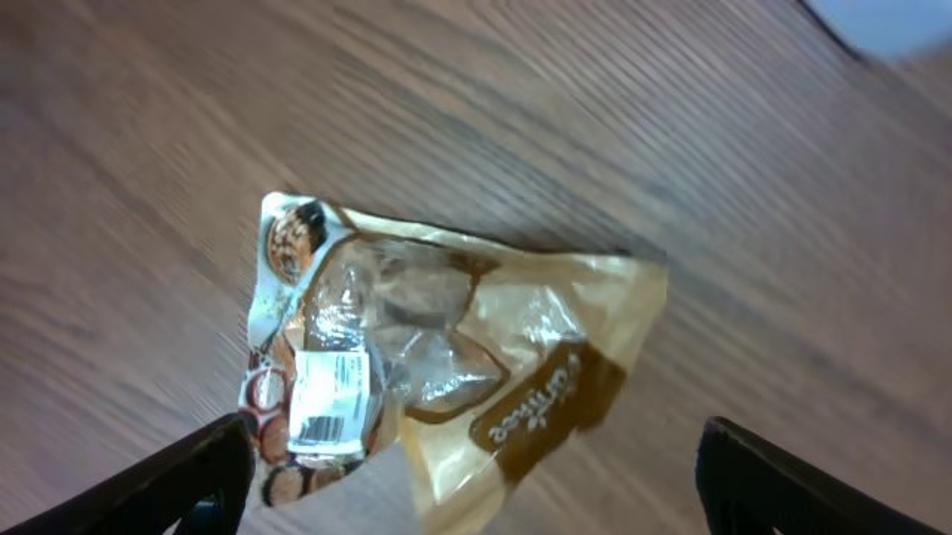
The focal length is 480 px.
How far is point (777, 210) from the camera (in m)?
0.220
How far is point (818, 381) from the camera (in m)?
0.229
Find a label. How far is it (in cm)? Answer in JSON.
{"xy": [557, 403], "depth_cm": 22.5}
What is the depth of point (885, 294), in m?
0.218
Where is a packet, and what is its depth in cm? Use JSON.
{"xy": [448, 342], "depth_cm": 23.7}
